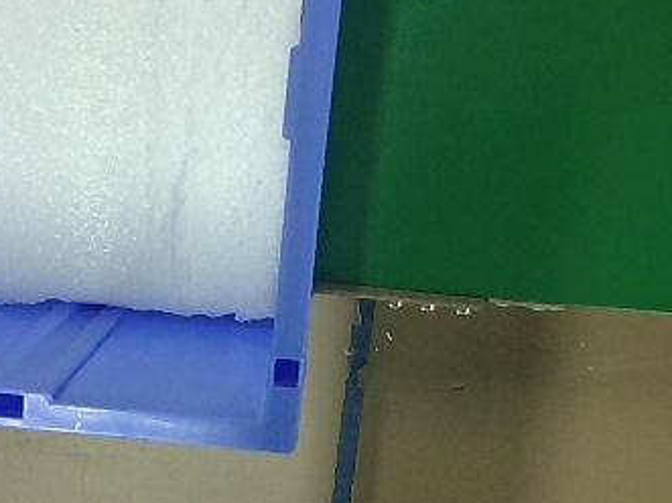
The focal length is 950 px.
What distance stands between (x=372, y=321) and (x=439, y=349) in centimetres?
3.6

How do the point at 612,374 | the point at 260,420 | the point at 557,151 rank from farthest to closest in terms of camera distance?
the point at 612,374 → the point at 557,151 → the point at 260,420

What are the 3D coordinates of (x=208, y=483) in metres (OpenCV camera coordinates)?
(-0.065, 0.119, 0.481)

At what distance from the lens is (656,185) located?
394 millimetres

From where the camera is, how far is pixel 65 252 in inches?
16.87

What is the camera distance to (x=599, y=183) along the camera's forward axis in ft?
1.29

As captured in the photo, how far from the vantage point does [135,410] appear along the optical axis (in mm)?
335

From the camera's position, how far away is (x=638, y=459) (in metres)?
0.48

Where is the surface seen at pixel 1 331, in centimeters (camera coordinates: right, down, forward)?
(-14.2, 3.4, 39.9)

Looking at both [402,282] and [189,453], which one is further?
[189,453]

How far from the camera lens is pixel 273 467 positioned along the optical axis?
0.48m

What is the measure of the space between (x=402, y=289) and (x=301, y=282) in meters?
0.08

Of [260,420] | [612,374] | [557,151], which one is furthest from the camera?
[612,374]

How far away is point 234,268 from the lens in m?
0.43

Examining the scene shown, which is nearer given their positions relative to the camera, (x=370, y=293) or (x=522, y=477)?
(x=370, y=293)

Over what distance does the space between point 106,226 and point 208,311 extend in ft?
0.20

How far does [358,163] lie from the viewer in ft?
1.29

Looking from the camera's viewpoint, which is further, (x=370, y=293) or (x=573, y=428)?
(x=573, y=428)

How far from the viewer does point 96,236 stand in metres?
0.43

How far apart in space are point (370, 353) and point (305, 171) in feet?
0.56

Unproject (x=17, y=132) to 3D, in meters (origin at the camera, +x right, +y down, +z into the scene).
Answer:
(-0.141, -0.053, 0.419)

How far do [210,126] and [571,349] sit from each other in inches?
8.09

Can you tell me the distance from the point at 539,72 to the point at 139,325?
204 millimetres
